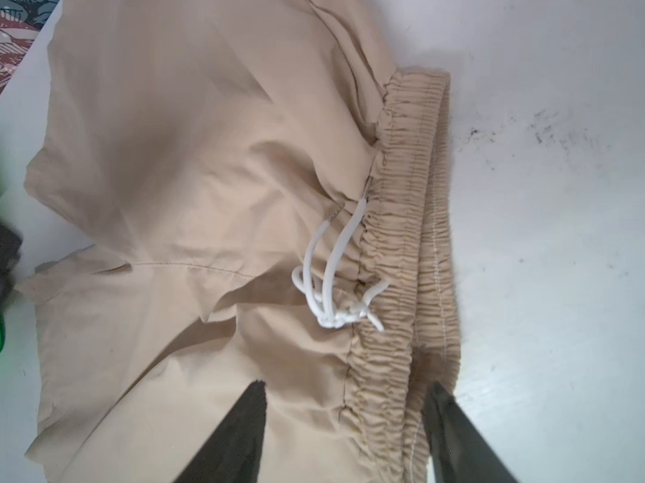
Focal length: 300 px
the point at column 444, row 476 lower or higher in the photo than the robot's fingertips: Lower
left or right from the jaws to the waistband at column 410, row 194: Right
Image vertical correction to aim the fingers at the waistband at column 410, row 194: Up
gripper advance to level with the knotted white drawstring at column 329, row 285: 0.091 m
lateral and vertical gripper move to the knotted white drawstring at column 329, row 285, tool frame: Left 0.008 m and down 0.029 m
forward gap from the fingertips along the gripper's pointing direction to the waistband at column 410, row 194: 0.114 m
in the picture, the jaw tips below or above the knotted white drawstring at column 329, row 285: Below
